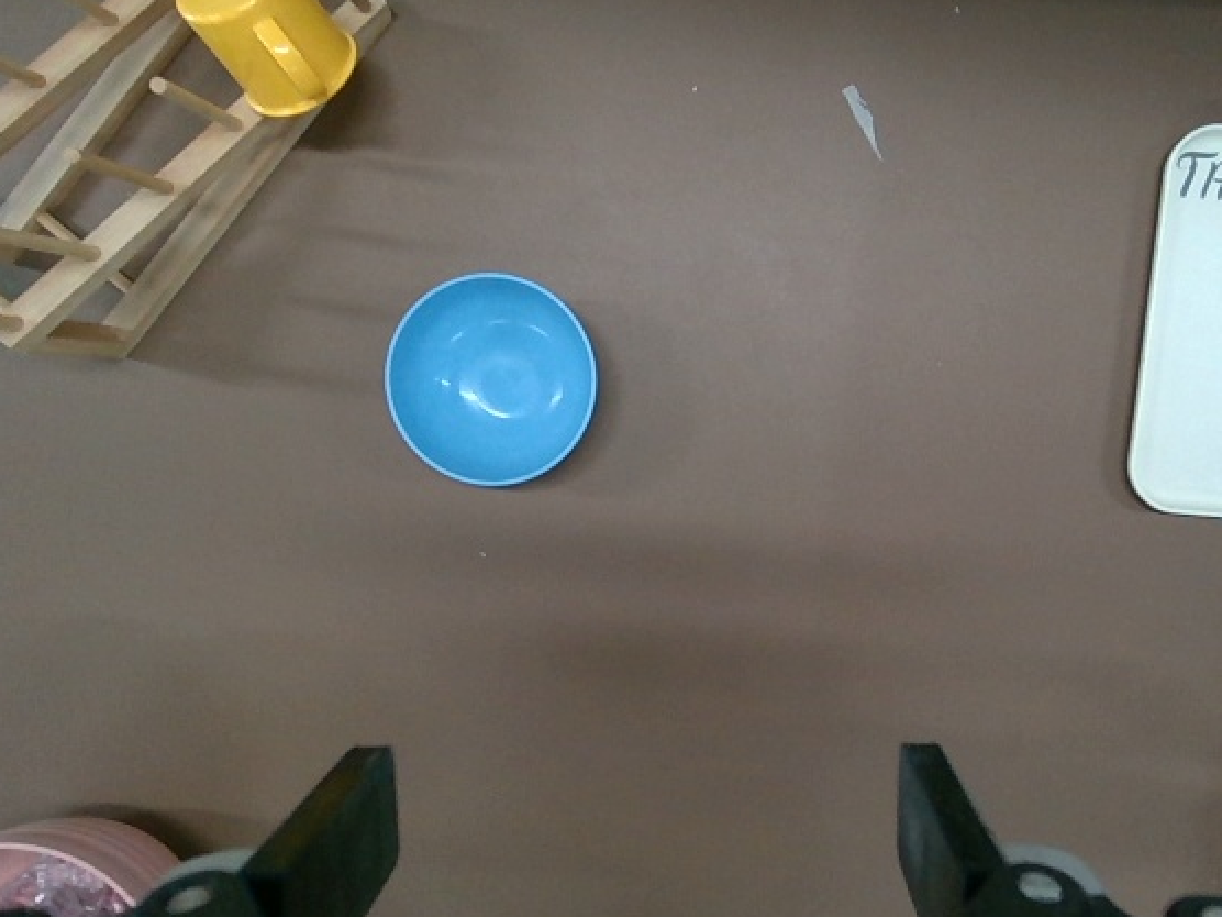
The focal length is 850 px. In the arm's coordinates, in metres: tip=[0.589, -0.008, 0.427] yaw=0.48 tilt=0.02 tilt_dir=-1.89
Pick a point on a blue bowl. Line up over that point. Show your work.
Blue bowl: at (489, 370)
Spot straight below the gripper: (700, 465)
Error right in the image ≈ -0.140 m
Error up in the image ≈ 0.069 m
Image right, in the arm's axes = (cos(yaw), sin(yaw)) = (cos(0.48), sin(0.48)) = (0.887, 0.462)
Image up, in the arm's axes = (-sin(yaw), cos(yaw)) = (-0.462, 0.887)
Move = error right * image right + error up * image up = -0.140 * (0.887, 0.462) + 0.069 * (-0.462, 0.887) = (-0.156, -0.003) m
New position = tip + move = (0.589, -0.008) + (-0.156, -0.003) = (0.433, -0.011) m
Length of the move = sqrt((-0.156)^2 + (-0.003)^2) = 0.156 m
Lined up already (within 0.02 m)? 0.156 >= 0.02, so no
